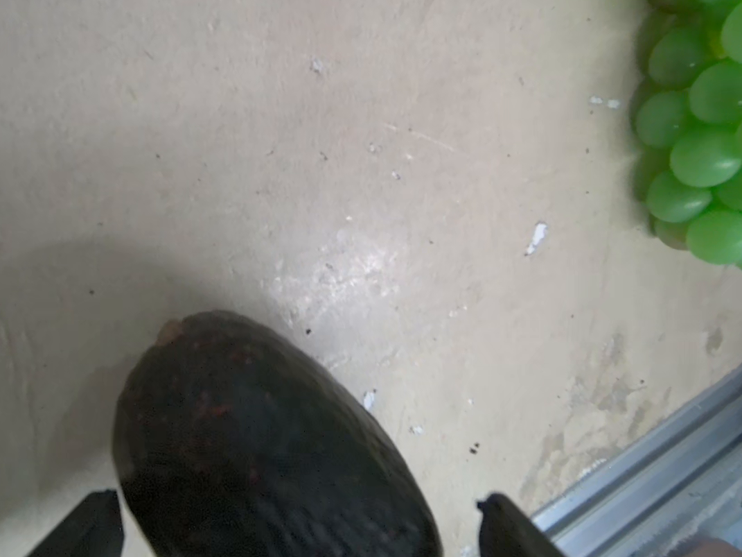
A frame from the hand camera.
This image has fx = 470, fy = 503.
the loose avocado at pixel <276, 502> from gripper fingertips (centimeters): 1.9
